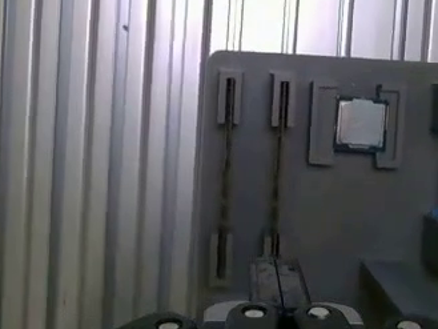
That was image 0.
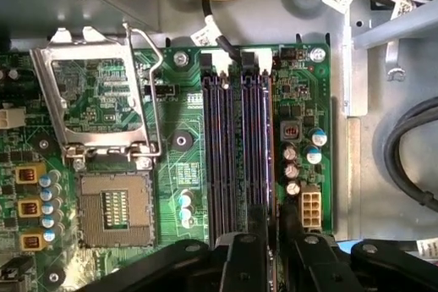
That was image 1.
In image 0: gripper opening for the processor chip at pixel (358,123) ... 33 millimeters
